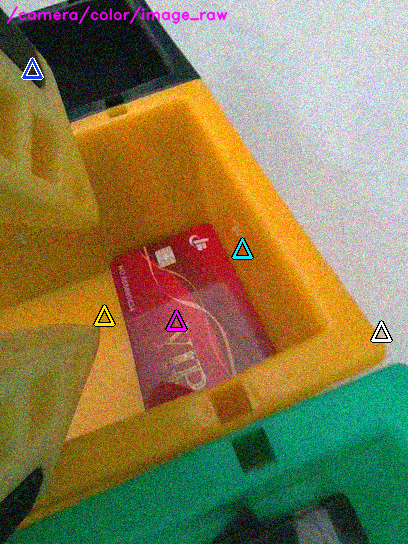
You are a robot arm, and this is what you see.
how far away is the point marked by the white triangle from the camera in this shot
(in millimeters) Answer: Approximately 153 millimeters
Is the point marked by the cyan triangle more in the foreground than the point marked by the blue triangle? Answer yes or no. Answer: No
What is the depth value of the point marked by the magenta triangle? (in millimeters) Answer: Approximately 157 millimeters
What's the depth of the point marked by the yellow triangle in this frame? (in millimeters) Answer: Approximately 175 millimeters
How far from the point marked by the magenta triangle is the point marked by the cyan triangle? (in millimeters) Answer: Approximately 45 millimeters
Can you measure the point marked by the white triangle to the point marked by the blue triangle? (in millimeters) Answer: Approximately 152 millimeters
